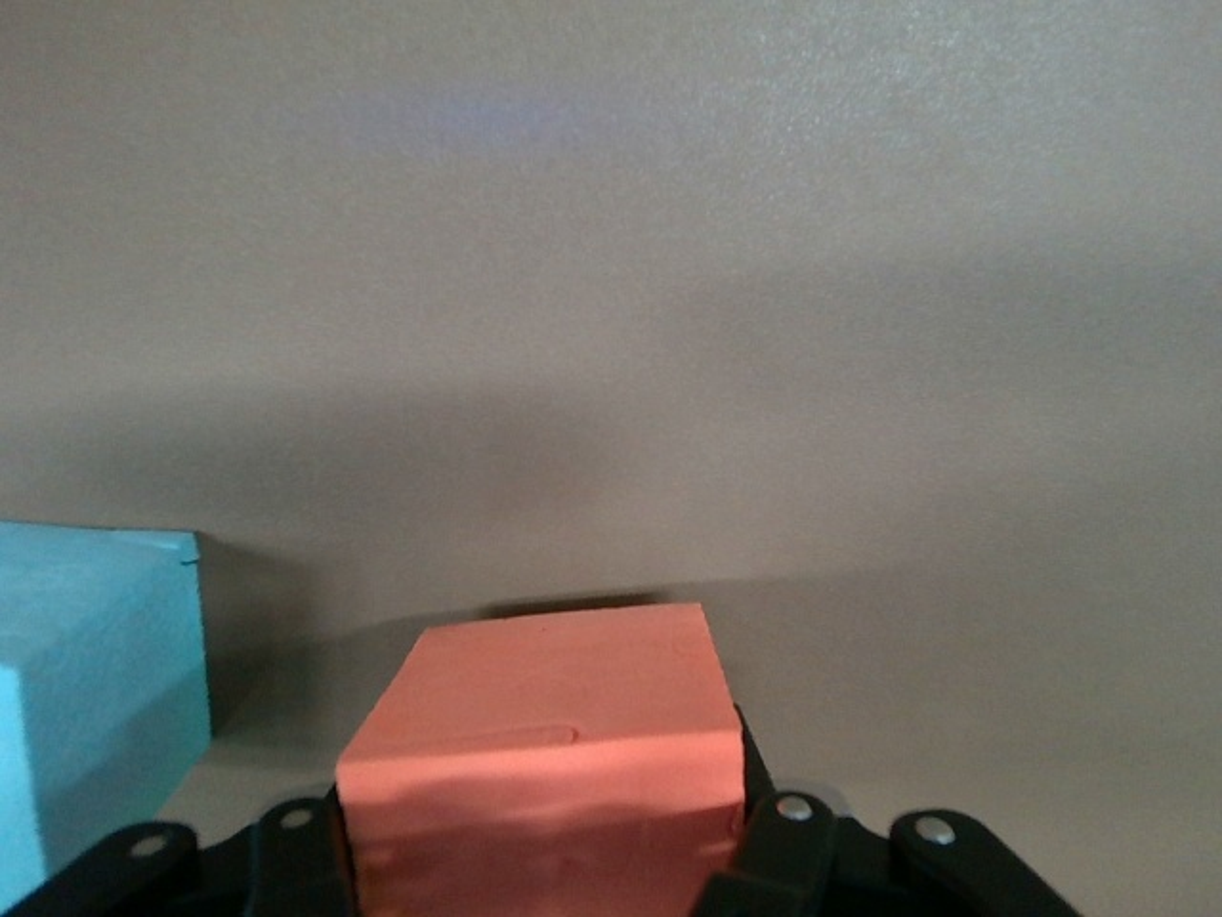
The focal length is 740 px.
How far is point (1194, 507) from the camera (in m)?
0.18
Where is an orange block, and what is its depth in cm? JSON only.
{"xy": [545, 765], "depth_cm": 10.6}
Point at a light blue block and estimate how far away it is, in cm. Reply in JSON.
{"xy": [104, 682], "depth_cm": 14.3}
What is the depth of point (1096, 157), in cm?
15.7
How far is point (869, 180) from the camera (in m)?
0.16
